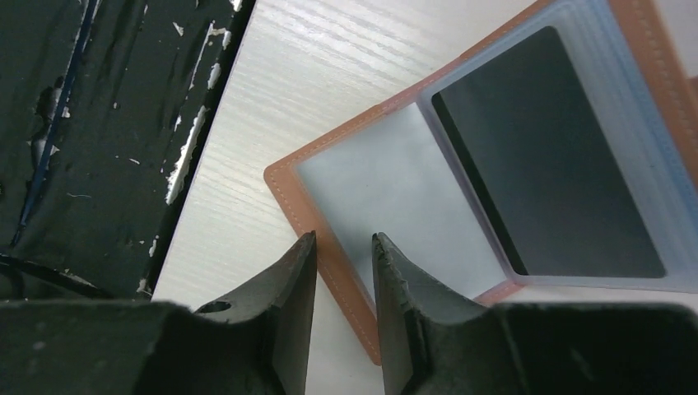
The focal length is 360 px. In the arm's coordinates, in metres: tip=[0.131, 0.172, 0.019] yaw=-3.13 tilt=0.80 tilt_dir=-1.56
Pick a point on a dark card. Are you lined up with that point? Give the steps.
Dark card: at (547, 177)
Spot straight below the gripper: (343, 233)
Offset right in the image ≈ 0.068 m
Offset up in the image ≈ 0.027 m
Image right, in the arm's axes = (cos(yaw), sin(yaw)) = (cos(-3.13), sin(-3.13)) = (-1.000, -0.012)
Image up, in the arm's axes = (-sin(yaw), cos(yaw)) = (0.012, -1.000)
Move = offset right × image right + offset up × image up = 0.068 × (-1.000, -0.012) + 0.027 × (0.012, -1.000) = (-0.068, -0.028) m
Target = tip + move = (0.131, 0.172) + (-0.068, -0.028) = (0.063, 0.144) m
Distance to move = √((-0.068)² + (-0.028)²) = 0.074 m
Lined up (within 0.02 m)? 0.074 ≥ 0.02, so no
